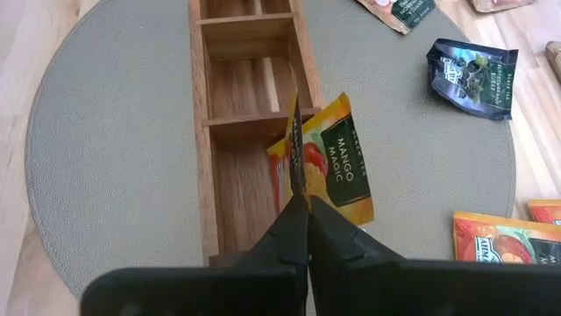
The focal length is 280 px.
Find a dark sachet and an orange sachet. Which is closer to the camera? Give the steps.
Dark sachet: at (473, 79), depth ≈ 23.7 cm
Orange sachet: at (337, 164), depth ≈ 13.8 cm
Comparison: 13.8 < 23.7
Answer: orange sachet
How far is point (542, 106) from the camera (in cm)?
24.3
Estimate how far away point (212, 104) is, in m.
0.204
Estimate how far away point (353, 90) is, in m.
0.237
